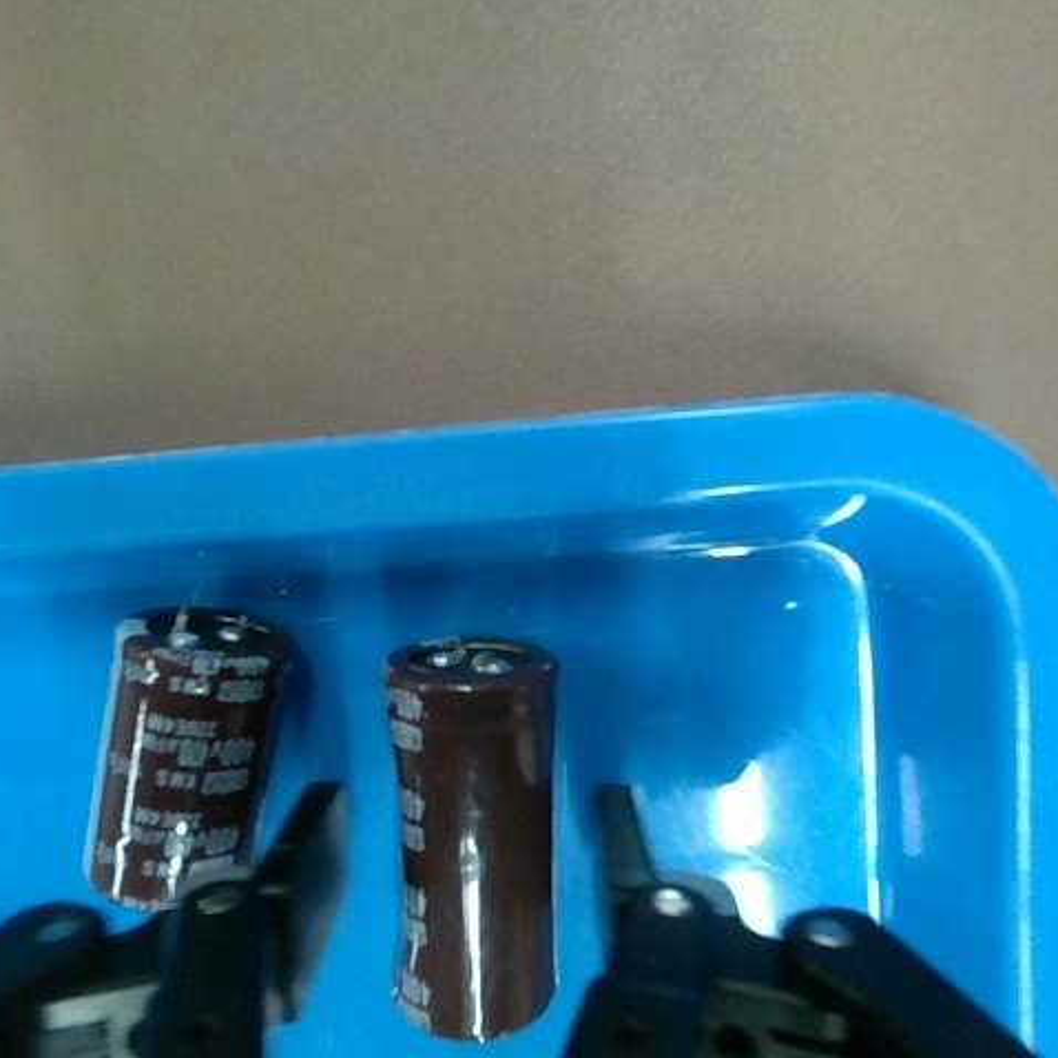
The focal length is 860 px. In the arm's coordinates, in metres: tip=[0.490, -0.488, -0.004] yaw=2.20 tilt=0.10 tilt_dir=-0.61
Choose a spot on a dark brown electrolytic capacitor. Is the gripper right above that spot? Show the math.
Dark brown electrolytic capacitor: pixel (470, 837)
Where the gripper would land: (466, 860)
Offset right in the picture ≈ 0.006 m
Offset up in the picture ≈ 0.022 m
Picture right, in the arm's axes = (cos(yaw), sin(yaw)) = (cos(2.20), sin(2.20)) = (-0.589, 0.808)
Picture up, in the arm's axes = (-sin(yaw), cos(yaw)) = (-0.808, -0.589)
Move = offset right × picture right + offset up × picture up = 0.006 × (-0.589, 0.808) + 0.022 × (-0.808, -0.589) = (-0.021, -0.008) m
Goal = tip + move = (0.490, -0.488) + (-0.021, -0.008) = (0.469, -0.496) m
Distance to move = √((-0.021)² + (-0.008)²) = 0.022 m
Lined up (within 0.02 m)? 0.022 ≥ 0.02, so no
